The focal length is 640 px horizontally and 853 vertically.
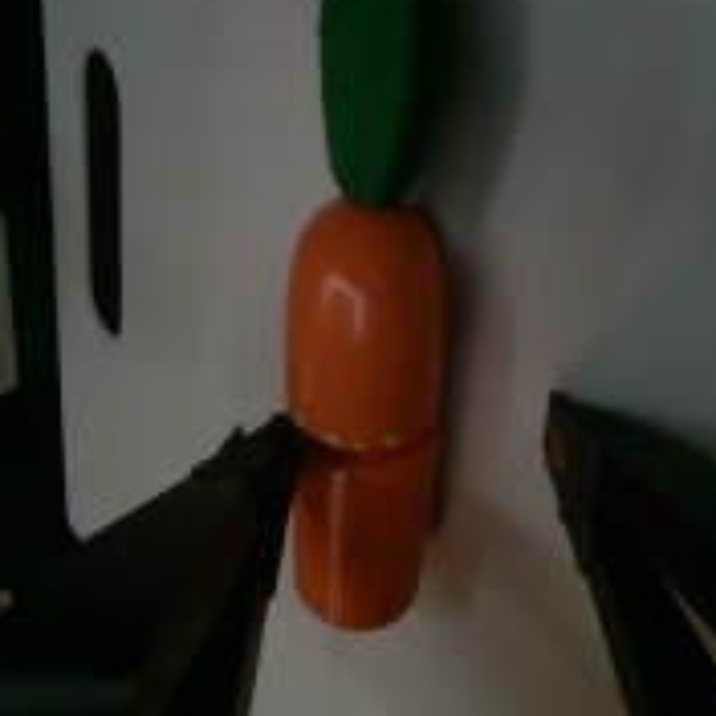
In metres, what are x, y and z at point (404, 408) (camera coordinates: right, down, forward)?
(0.010, 0.008, 0.138)

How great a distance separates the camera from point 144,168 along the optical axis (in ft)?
0.716

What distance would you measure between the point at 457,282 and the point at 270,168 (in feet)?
0.205

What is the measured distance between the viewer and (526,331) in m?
0.143

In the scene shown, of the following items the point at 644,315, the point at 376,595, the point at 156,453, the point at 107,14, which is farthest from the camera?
the point at 156,453

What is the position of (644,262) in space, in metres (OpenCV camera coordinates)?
(0.057, -0.014, 0.123)

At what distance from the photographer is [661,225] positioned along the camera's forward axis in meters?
0.120

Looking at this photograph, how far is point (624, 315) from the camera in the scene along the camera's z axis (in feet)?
0.421

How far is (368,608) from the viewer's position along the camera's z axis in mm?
152

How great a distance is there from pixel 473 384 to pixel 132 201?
0.137 meters

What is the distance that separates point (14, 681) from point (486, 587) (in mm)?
121

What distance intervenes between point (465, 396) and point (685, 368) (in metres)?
0.052

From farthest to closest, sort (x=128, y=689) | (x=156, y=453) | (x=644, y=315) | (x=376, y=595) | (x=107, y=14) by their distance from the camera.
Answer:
1. (x=156, y=453)
2. (x=107, y=14)
3. (x=376, y=595)
4. (x=644, y=315)
5. (x=128, y=689)

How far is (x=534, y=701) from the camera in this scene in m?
0.167

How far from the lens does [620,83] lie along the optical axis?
118mm

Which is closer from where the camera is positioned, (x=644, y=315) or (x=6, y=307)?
(x=644, y=315)

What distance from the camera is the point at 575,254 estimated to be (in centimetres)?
13.2

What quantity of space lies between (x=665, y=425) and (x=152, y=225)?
17.0 cm

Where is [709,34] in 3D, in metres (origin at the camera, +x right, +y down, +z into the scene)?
(0.061, -0.042, 0.107)

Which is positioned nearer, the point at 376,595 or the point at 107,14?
the point at 376,595

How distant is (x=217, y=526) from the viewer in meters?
0.098

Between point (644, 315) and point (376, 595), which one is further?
point (376, 595)

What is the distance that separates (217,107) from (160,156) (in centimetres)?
3.3
